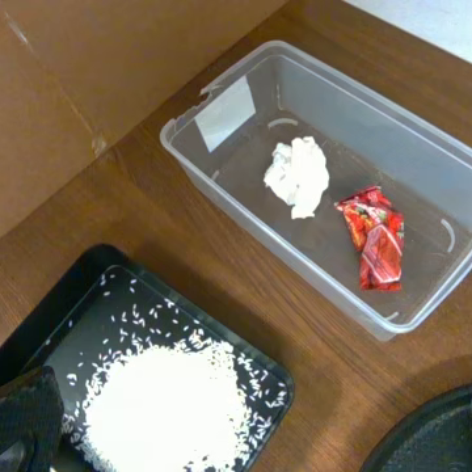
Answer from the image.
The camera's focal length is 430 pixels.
> In this wrist-cam shot, is the red wrapper at pixel [373, 218] on the left or the right side of the fingers? Use a full sentence.
Measured against the claw, the red wrapper at pixel [373, 218] lies right.
> What forward distance along the gripper's pointing direction separates the fingertips from the red wrapper at pixel [373, 218]? Use a full sentence.
Ignoring sideways offset, the red wrapper at pixel [373, 218] is ahead of the fingertips along the gripper's pointing direction by 33.5 cm.
